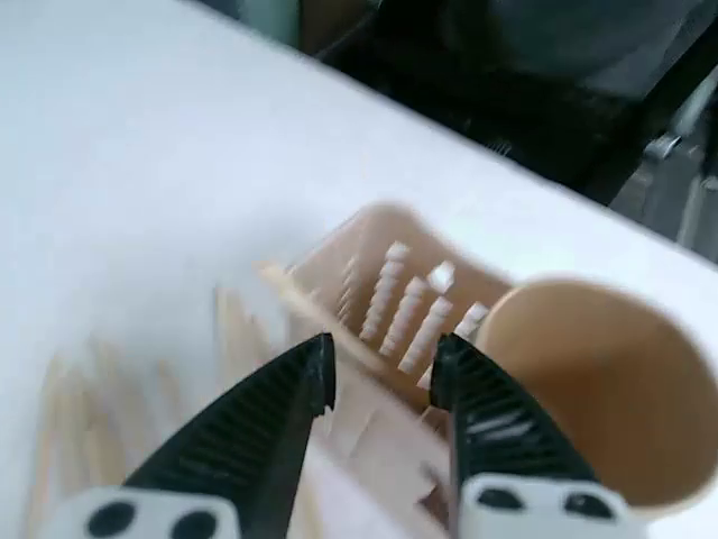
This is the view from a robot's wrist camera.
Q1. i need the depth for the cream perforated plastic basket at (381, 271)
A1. ~9.8 in

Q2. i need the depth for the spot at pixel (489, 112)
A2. ~31.2 in

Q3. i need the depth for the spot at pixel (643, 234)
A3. ~17.8 in

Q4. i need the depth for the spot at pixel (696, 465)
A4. ~5.4 in

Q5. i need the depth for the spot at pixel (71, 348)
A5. ~12.8 in

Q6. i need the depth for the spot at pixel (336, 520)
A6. ~11.6 in

